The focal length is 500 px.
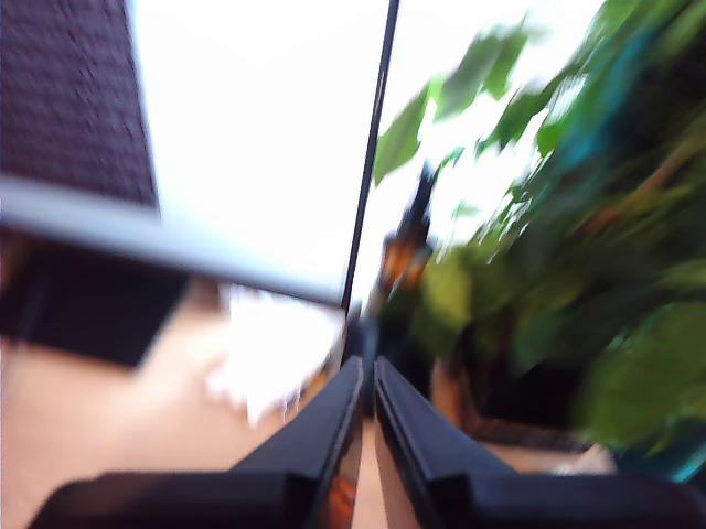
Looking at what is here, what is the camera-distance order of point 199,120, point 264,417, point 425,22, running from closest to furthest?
point 425,22 → point 199,120 → point 264,417

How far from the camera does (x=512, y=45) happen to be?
30.3 centimetres

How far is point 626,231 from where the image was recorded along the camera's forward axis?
1.008 ft

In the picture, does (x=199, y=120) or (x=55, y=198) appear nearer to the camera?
(x=199, y=120)

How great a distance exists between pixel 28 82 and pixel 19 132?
0.149 feet

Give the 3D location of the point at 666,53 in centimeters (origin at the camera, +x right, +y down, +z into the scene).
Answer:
(19.7, -13.6, 32.4)

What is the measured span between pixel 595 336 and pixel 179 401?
1.197ft

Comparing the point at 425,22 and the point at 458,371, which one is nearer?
the point at 425,22

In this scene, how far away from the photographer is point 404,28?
281 millimetres

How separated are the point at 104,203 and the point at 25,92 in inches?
3.57

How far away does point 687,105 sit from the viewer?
0.319m

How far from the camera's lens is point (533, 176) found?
371 millimetres

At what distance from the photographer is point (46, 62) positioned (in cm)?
32.6

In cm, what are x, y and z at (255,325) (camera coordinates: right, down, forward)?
(-10.2, 6.0, 49.2)

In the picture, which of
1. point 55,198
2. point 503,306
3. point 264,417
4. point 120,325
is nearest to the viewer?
point 503,306

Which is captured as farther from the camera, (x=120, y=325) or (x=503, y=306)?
(x=120, y=325)

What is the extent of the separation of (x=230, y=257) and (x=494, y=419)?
273 millimetres

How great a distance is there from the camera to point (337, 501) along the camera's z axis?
9.0 centimetres

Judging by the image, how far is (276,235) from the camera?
0.382 m

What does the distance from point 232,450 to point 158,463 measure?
61 mm

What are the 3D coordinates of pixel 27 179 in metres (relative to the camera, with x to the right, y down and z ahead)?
(-0.259, -0.067, 0.392)

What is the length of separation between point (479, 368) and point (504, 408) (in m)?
0.042

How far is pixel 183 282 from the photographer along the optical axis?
1.859ft
